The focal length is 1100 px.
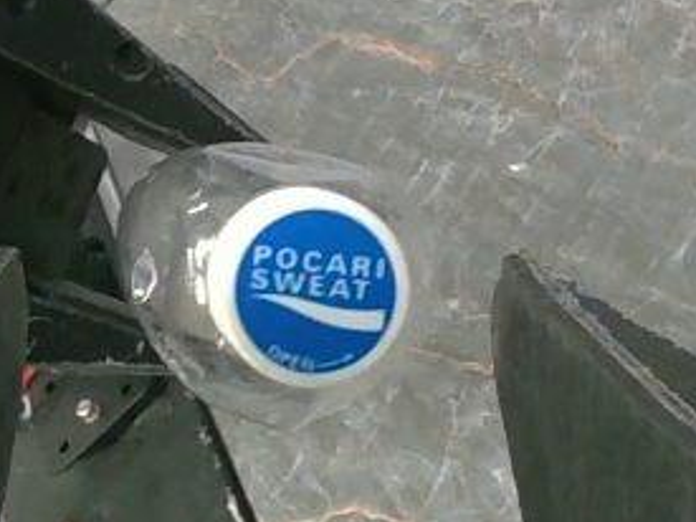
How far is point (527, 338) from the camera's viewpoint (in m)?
0.13

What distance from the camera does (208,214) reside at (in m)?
0.21

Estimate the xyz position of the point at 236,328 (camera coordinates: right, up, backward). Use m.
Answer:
(-0.017, -0.009, -0.161)

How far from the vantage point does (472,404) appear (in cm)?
38.6

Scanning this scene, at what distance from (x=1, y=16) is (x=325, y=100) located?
318 mm

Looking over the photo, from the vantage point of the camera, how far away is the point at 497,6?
0.47 m

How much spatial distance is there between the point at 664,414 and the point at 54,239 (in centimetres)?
20.6

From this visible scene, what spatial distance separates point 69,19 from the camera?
0.716 ft

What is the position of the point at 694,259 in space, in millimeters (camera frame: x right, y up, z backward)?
(110, 1, -360)

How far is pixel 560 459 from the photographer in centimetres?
11.7

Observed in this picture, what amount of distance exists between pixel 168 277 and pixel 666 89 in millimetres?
248

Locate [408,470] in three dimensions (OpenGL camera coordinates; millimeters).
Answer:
(20, -71, -390)

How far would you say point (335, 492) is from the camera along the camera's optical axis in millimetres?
404

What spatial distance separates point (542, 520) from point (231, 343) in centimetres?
5.6

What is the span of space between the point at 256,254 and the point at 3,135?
105 millimetres

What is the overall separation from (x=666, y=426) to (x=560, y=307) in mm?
31

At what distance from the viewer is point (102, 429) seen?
0.48 m

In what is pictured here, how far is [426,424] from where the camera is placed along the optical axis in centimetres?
39.4
